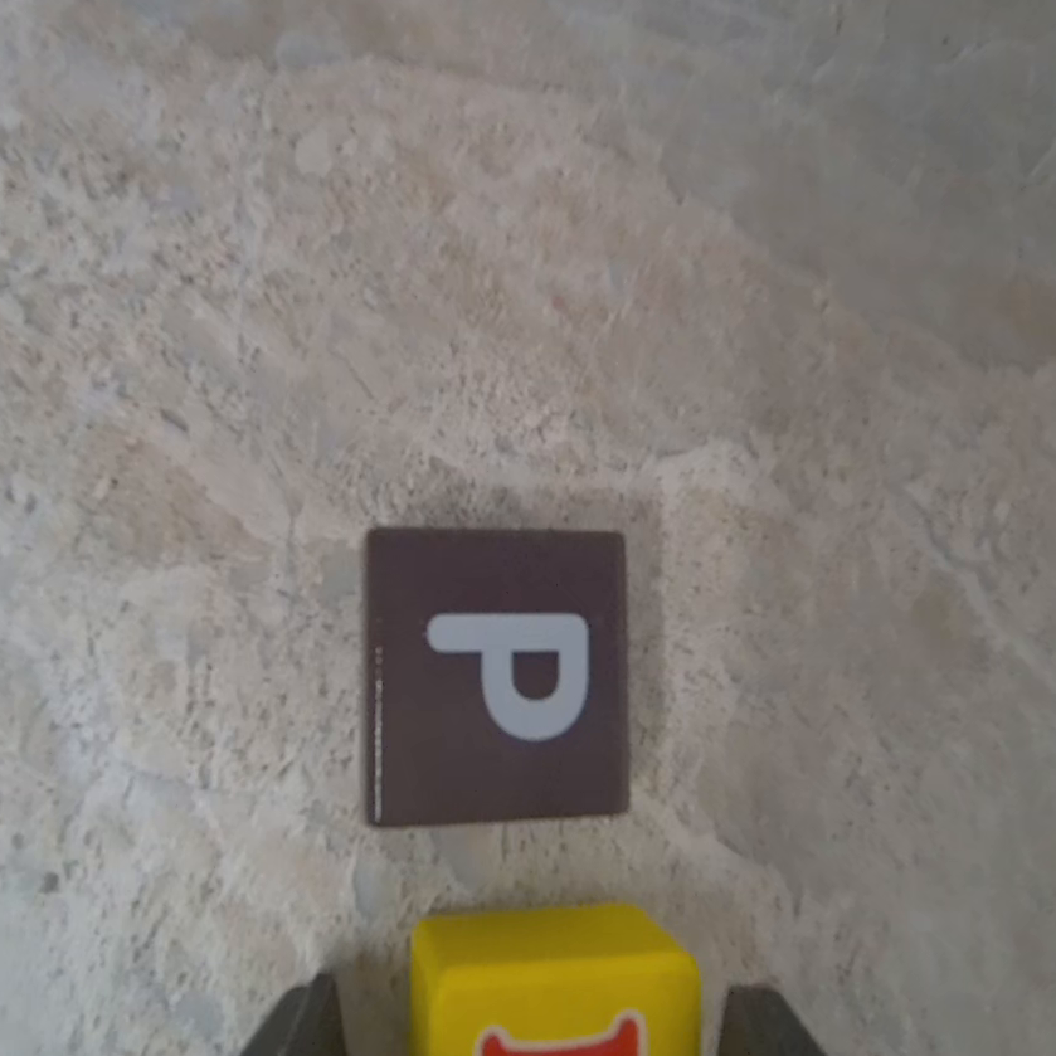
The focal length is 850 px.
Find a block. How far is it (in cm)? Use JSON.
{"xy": [491, 611], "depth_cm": 9.6}
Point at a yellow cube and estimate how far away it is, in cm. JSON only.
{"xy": [558, 1010], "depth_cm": 8.0}
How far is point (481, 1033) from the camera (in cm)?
7.9
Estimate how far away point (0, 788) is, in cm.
9.8
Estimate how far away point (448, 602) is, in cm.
9.6
